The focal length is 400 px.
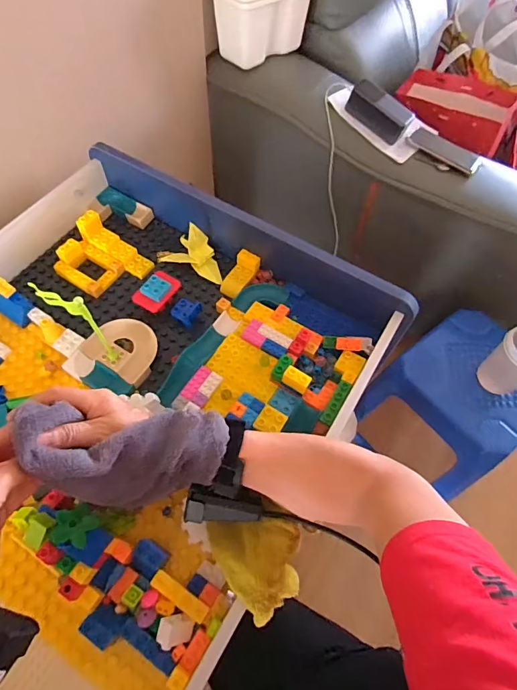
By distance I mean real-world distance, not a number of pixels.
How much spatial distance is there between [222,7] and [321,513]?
92.0 cm

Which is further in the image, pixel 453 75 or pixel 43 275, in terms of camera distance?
pixel 453 75

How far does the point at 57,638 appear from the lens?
1.344 feet

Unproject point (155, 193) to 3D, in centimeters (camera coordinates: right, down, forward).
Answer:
(-16.1, -23.7, 63.3)

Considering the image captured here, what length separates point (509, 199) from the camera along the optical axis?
2.657ft

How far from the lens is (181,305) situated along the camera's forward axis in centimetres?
57.8

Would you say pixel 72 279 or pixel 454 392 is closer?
pixel 72 279

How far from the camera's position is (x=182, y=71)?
82.5 cm

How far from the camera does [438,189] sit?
2.741ft

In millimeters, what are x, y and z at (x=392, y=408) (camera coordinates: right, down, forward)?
(383, 181, 1159)

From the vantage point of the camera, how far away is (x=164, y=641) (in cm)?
37.9

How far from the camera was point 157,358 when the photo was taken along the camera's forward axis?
0.563m

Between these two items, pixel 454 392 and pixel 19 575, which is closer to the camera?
pixel 19 575

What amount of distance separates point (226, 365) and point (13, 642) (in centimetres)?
32.7

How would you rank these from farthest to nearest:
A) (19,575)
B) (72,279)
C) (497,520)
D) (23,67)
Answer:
(497,520) > (23,67) > (72,279) > (19,575)

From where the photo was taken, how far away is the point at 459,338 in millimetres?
818

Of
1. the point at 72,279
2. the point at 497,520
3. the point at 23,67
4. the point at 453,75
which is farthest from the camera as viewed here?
the point at 497,520

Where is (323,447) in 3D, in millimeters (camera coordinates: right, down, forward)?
(60, 95, 378)

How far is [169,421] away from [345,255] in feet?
2.537

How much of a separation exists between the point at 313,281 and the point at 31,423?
1.305ft

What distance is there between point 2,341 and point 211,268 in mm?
309

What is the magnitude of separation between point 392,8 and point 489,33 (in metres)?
0.265

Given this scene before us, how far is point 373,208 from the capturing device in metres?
0.916
